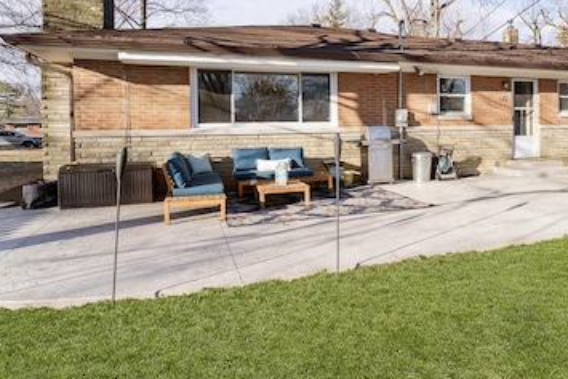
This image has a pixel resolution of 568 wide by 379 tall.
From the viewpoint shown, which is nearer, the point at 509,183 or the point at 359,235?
the point at 359,235

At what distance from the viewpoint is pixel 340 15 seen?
119 feet

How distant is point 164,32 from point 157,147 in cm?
316

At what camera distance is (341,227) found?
6.79 metres

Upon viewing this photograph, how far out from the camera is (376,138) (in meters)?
10.6

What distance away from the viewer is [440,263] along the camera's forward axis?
4.93 metres

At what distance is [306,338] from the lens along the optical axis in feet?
11.6

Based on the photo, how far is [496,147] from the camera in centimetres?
1190

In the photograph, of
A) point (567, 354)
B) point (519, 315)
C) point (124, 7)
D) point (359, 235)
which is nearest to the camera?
point (567, 354)

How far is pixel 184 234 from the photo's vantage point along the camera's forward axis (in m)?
6.82

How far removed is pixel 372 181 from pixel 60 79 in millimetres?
7326

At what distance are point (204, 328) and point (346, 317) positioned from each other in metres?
1.11

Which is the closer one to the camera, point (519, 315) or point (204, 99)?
point (519, 315)

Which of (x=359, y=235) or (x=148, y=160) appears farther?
(x=148, y=160)

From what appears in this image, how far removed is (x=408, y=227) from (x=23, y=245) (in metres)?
5.06

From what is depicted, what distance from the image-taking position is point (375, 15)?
91.4 ft

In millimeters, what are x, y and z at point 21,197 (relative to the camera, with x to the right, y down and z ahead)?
(-5027, 60, 10190)

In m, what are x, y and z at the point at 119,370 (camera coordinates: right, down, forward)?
(-1.01, 1.14, 3.36)

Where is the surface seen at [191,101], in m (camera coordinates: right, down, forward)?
(-1.94, -1.97, 10.25)

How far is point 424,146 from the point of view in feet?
37.7

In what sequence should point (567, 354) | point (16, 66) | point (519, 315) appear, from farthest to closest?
point (16, 66), point (519, 315), point (567, 354)

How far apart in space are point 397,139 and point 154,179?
221 inches

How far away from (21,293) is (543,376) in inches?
176
